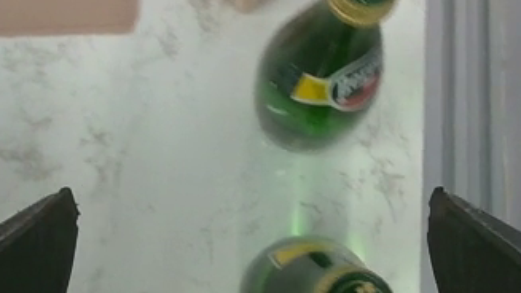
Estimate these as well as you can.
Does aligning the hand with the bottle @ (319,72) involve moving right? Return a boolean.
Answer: True
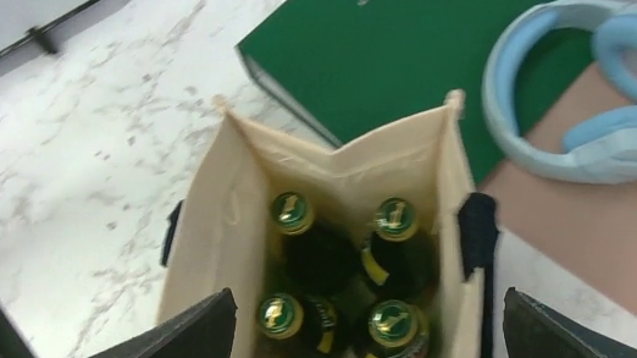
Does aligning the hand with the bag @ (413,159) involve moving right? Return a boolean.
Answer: True
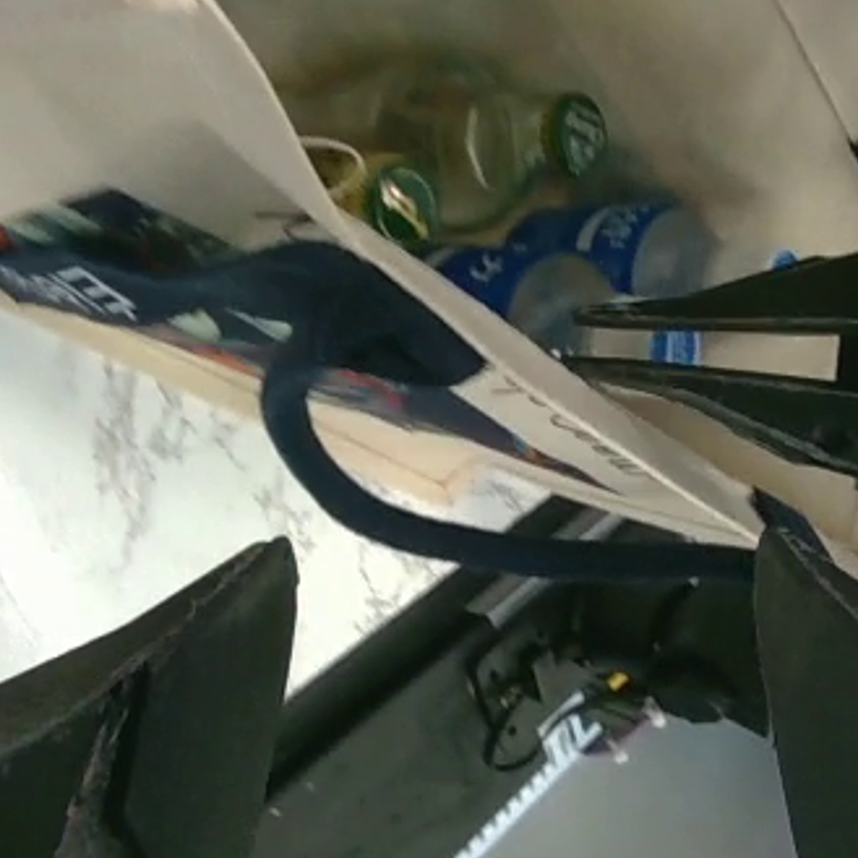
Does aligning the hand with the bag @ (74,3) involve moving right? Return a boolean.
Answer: False
